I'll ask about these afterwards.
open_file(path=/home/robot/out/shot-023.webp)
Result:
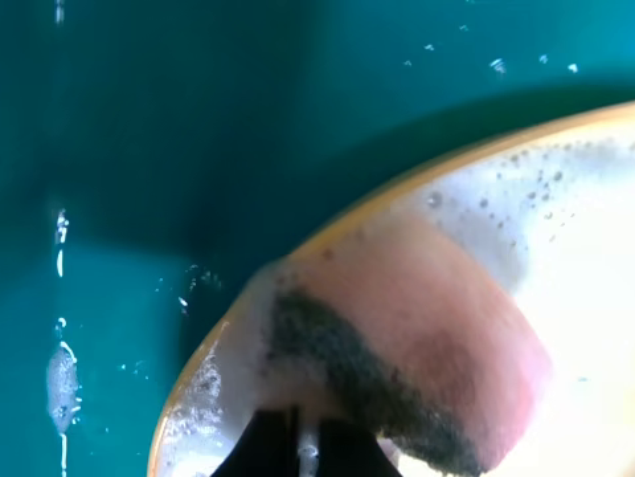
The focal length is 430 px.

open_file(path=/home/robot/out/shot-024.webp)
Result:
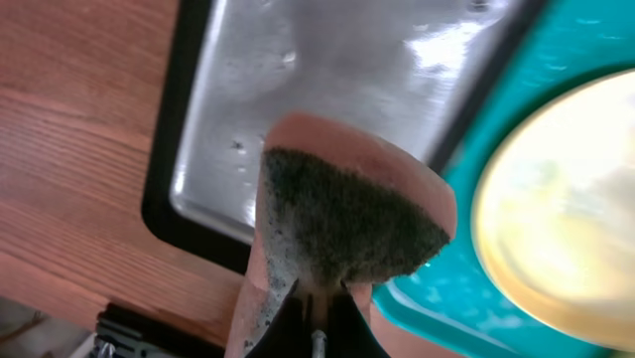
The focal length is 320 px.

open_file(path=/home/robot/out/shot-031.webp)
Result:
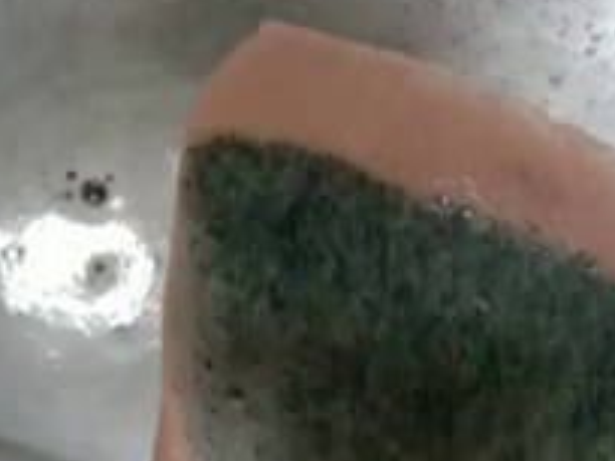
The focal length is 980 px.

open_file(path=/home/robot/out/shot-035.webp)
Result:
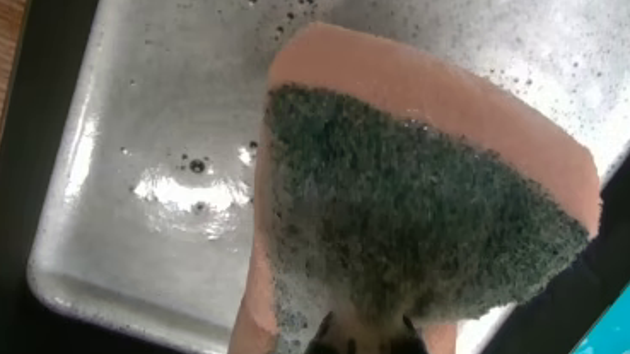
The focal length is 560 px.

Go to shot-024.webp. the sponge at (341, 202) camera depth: 9.6 centimeters
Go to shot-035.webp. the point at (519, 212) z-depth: 9.2 centimeters
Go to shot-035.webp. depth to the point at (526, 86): 17.1 centimeters
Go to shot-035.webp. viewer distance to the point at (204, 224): 20.4 centimeters
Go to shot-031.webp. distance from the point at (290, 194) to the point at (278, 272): 0.8 centimeters
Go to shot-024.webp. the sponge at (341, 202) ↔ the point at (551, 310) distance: 25.9 centimeters
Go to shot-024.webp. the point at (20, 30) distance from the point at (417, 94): 30.4 centimeters
